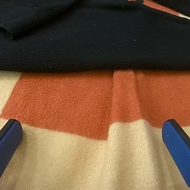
More than 60 mm between the camera and the surface at (x=52, y=181)?
yes
How much distance lies between the surface at (x=167, y=178) and the surface at (x=79, y=171), point to point, in mm?
62 mm
Depth reading at the surface at (x=167, y=178), in mm?
99 mm
The surface at (x=134, y=77) is how far from the camera, in mm?
142 mm
How far is the surface at (x=60, y=71) from me, looking through this camera, in mm?
138 mm
Camera-to-surface at (x=79, y=171) range, in mm?
99 mm
Who is nearer to the camera, the surface at (x=50, y=118) or the surface at (x=129, y=40)?
the surface at (x=50, y=118)
Distance, the surface at (x=129, y=40) to the surface at (x=50, y=118), in mm?
109 mm
